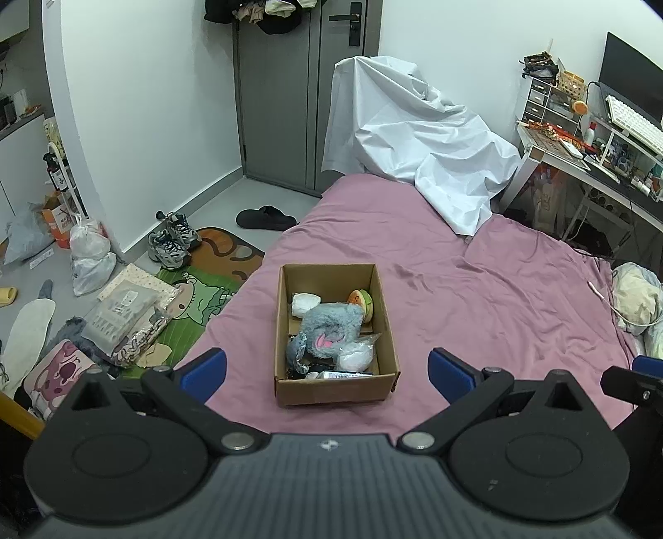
the surface at (231, 209) observed depth (m) ... 1.53
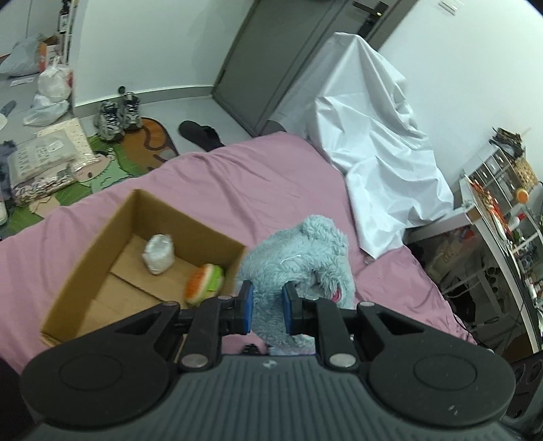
the surface at (120, 188) observed depth (m) ... 0.35
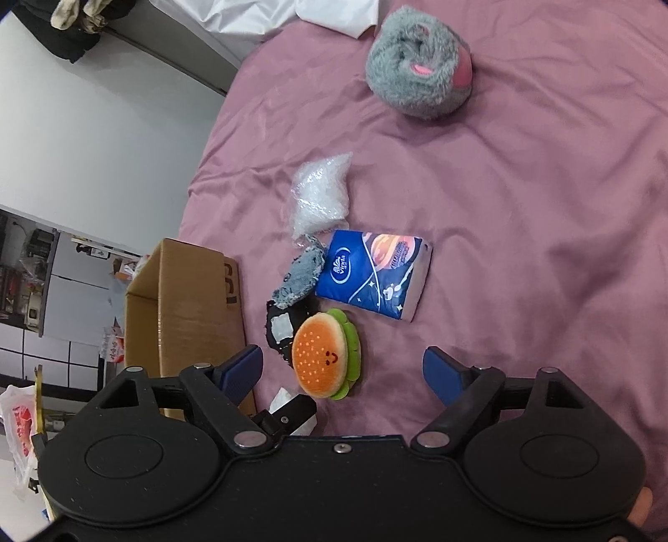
the surface at (350, 111) observed depth (m) ... 0.28
